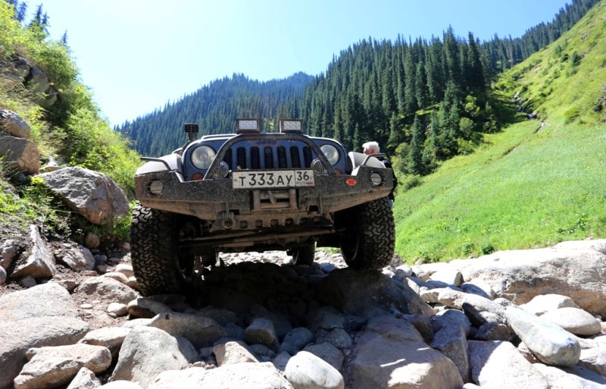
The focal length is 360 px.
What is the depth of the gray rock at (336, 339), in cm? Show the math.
Edges: (314, 339), (352, 339)
Physical span ≈ 29.7 cm
Span in the image = 352 - 314 = 38 px
Depth = focal length * physical span / span in the image = 360 * 29.7 / 38 = 281.4 cm
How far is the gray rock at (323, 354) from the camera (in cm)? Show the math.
Edges: (305, 346), (342, 367)
Physical span ≈ 30.0 cm
Span in the image = sqrt((342 - 305)^2 + (367 - 346)^2) = 43 px
Depth = focal length * physical span / span in the image = 360 * 30.0 / 43 = 251.2 cm
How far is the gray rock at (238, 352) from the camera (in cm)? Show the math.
Edges: (215, 361), (256, 357)
Physical span ≈ 26.7 cm
Span in the image = sqrt((256 - 215)^2 + (361 - 357)^2) = 41 px
Depth = focal length * physical span / span in the image = 360 * 26.7 / 41 = 234.4 cm
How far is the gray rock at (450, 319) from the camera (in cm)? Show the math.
Edges: (431, 319), (471, 325)
Physical span ≈ 35.7 cm
Span in the image = sqrt((471 - 431)^2 + (325 - 319)^2) = 40 px
Depth = focal length * physical span / span in the image = 360 * 35.7 / 40 = 321.3 cm
